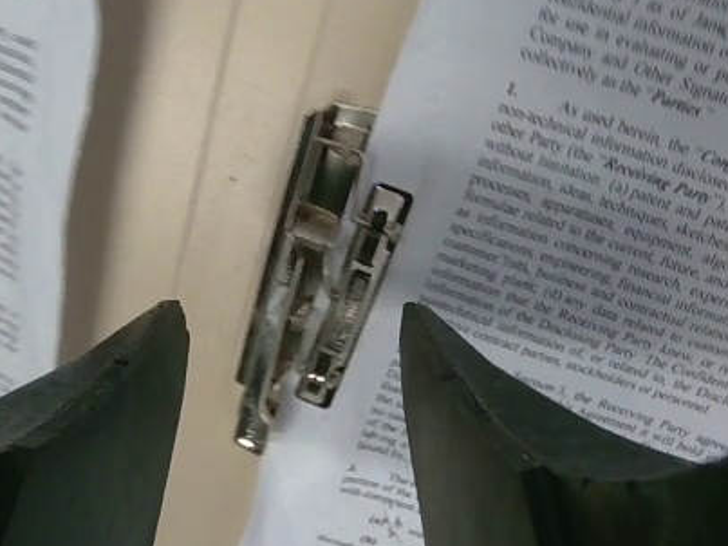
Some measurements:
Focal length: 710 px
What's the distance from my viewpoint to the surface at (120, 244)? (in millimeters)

Somewhere near 192 mm.

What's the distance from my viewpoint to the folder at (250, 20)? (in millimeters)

Somewhere near 161 mm.

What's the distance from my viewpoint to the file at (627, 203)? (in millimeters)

Somewhere near 169 mm.

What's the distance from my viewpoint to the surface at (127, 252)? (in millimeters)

Somewhere near 192 mm.

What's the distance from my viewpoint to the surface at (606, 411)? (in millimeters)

Somewhere near 196 mm.

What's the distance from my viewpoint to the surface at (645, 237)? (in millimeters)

Somewhere near 172 mm.

